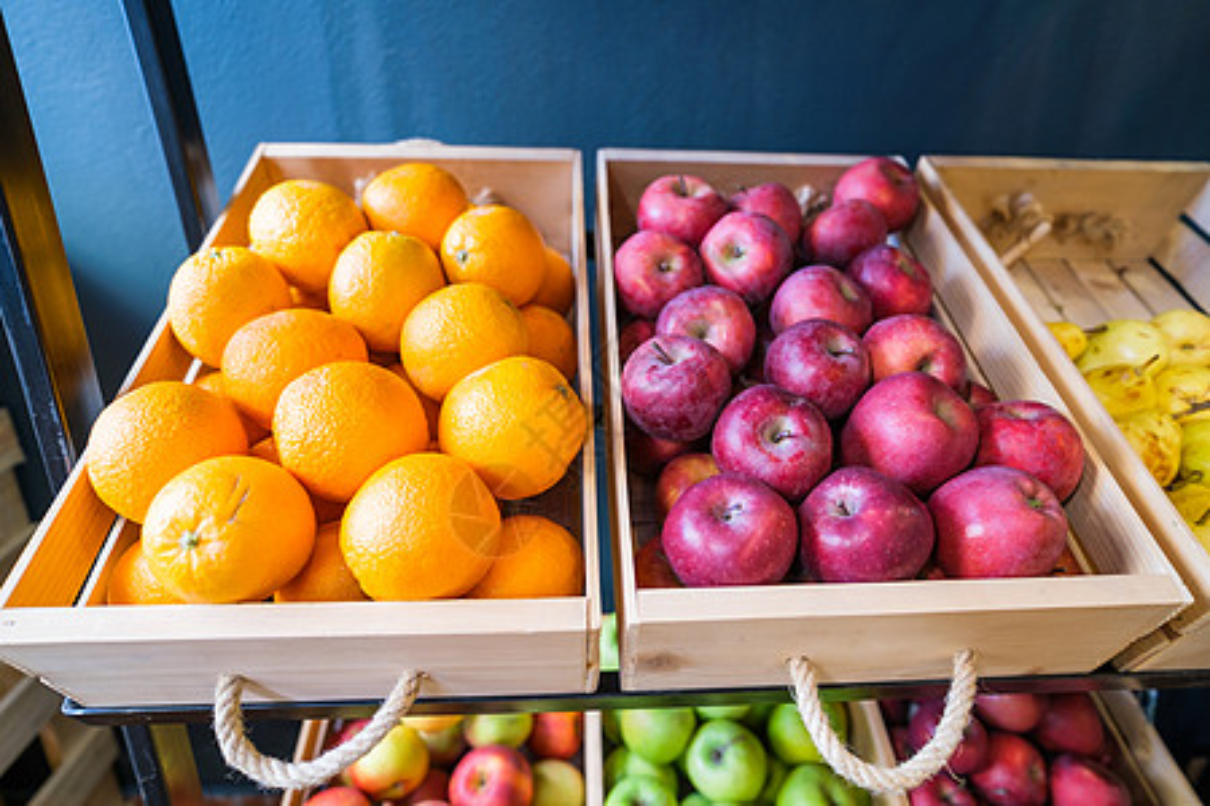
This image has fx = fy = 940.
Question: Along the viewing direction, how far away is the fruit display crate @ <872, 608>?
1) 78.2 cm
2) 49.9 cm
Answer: 2)

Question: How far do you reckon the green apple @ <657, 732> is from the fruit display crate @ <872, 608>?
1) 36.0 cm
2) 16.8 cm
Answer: 1)

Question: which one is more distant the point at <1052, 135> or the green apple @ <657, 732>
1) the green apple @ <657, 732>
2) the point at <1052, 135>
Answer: 2)

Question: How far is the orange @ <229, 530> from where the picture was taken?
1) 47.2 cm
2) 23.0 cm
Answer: 1)

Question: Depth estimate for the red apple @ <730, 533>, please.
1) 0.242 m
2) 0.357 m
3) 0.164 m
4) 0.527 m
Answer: 4)

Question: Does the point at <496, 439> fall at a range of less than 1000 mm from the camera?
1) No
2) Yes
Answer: 2)

